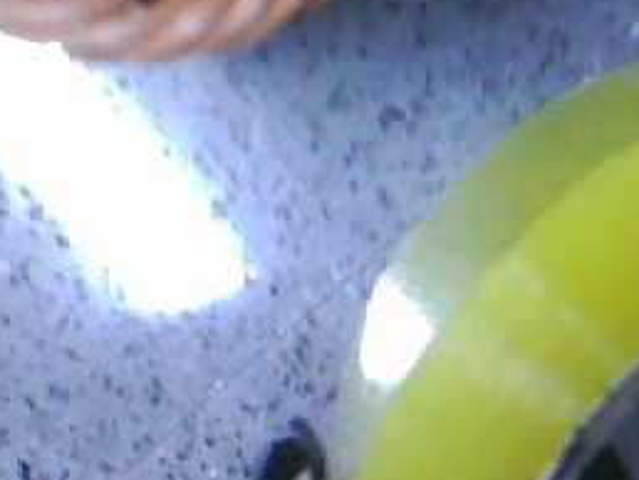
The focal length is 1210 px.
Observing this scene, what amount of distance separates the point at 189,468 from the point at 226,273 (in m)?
0.033

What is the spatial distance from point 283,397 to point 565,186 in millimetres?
118

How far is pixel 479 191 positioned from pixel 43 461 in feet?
0.367

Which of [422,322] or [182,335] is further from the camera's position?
[182,335]

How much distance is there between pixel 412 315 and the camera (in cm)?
10.3

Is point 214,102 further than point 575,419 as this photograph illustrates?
Yes

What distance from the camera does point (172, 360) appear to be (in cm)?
20.2

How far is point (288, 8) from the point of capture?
0.432 feet

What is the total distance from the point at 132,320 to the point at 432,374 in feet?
0.387

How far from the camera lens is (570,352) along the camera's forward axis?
0.089 meters

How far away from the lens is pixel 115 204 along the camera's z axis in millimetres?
201

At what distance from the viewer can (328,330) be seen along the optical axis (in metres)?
0.199

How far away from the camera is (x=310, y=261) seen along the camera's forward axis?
199 millimetres

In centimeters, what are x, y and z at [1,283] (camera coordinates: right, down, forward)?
(-5.2, 0.7, 20.3)

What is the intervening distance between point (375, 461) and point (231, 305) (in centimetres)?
11.0

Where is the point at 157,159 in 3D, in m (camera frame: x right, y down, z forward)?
(-0.026, -0.013, 0.200)

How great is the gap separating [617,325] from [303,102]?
0.115 meters

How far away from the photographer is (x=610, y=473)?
103 mm

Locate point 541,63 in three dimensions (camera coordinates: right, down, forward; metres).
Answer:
(0.036, -0.029, 0.194)

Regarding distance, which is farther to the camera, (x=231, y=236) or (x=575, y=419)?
(x=231, y=236)

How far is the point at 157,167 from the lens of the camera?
0.655 feet
